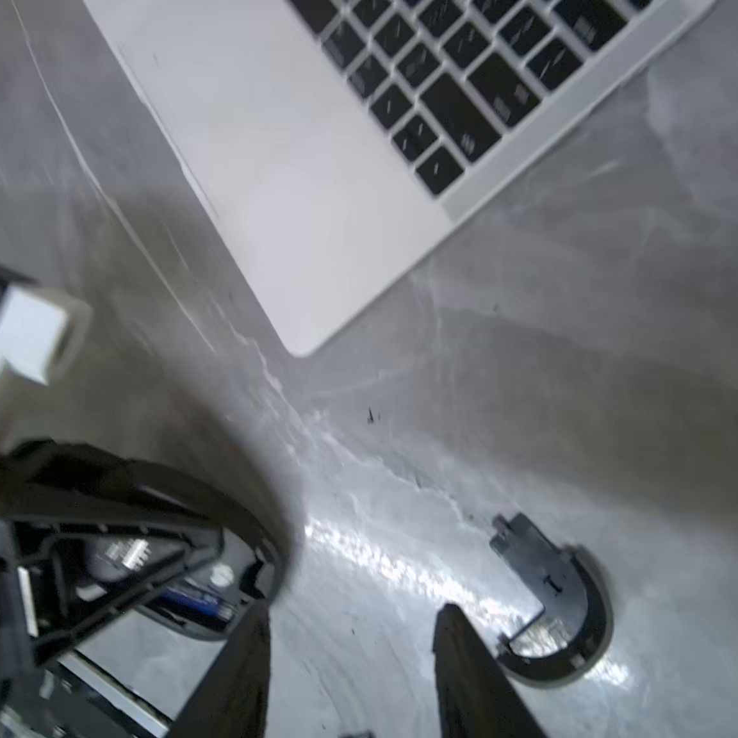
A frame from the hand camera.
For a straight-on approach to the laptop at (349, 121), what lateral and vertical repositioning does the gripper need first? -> left 0.1 in; up 3.9 in
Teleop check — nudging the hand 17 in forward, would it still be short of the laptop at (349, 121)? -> no
